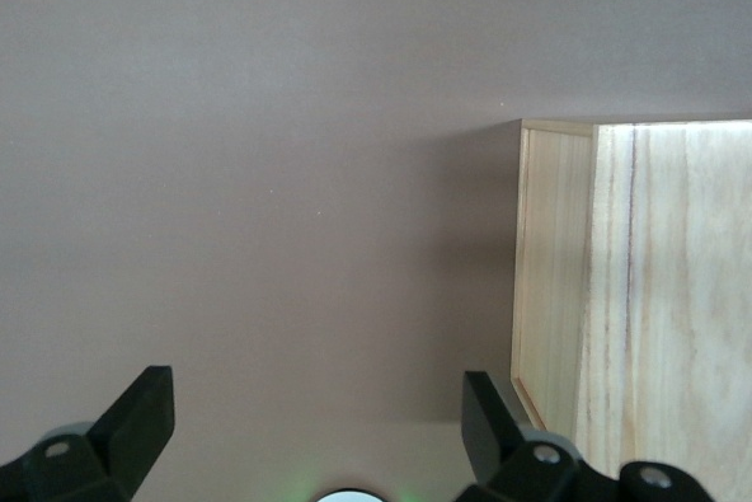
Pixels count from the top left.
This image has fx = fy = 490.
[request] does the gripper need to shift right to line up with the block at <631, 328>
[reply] yep
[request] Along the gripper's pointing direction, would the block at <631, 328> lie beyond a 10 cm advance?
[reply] yep
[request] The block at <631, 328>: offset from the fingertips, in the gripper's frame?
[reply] 25.1 cm to the right, 5.9 cm down, 25.0 cm forward
